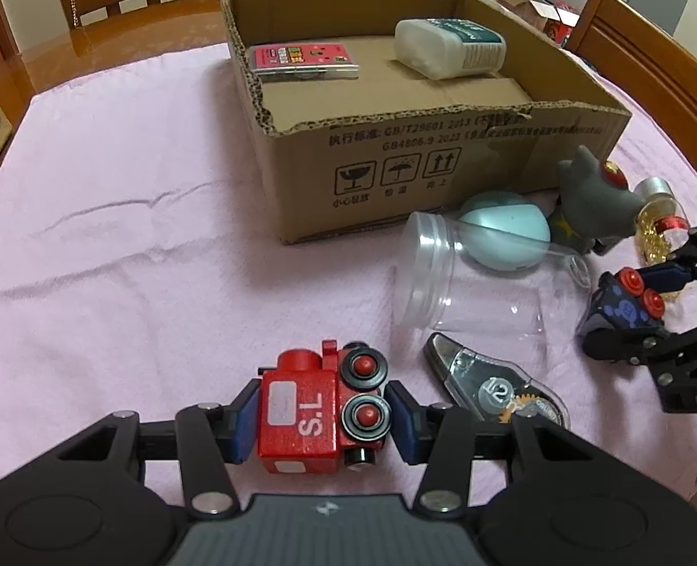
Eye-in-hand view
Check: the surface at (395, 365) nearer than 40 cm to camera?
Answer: Yes
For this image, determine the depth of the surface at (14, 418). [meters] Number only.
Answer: 0.137
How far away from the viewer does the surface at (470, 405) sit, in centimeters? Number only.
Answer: 16.3
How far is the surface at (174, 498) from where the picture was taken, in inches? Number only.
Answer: 5.3
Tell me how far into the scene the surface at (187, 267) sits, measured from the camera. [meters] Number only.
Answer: 0.194
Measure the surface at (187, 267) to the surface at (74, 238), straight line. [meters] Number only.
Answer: 0.087
